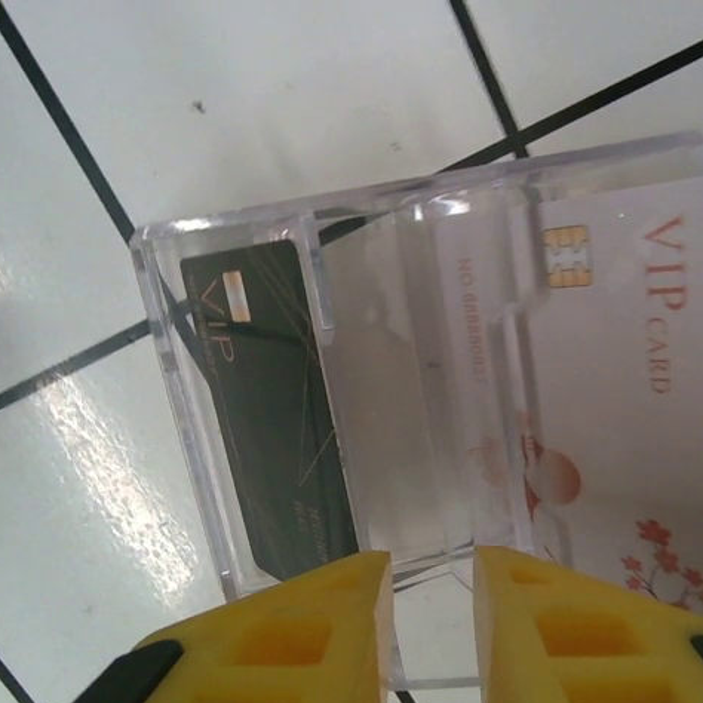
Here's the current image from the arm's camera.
**Question:** you're the gripper. is the pale VIP card near <642, 444> less than 0.08 metres from your fingertips? Return JSON.
**Answer:** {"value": true}

